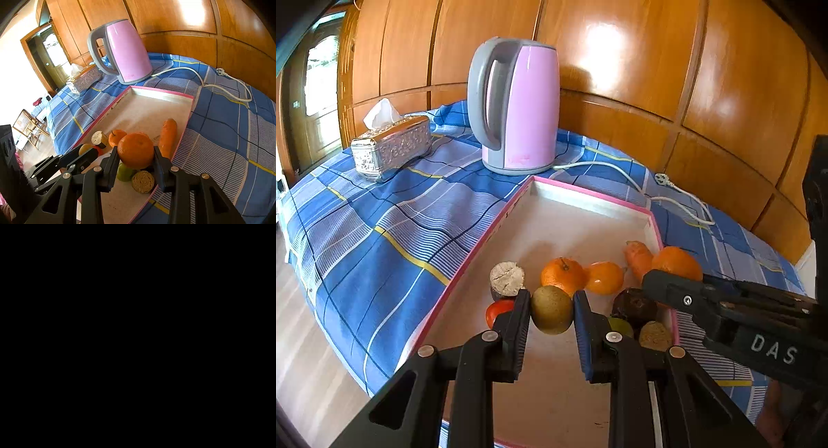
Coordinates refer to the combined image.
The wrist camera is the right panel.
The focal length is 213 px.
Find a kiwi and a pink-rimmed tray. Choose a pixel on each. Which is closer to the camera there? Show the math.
Kiwi: at (552, 308), depth: about 10.8 cm
Pink-rimmed tray: at (588, 192), depth: about 29.5 cm
Comparison: 10.8 < 29.5
Closer to the camera: kiwi
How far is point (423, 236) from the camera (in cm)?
22.2
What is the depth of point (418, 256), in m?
0.197
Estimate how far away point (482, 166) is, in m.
0.374
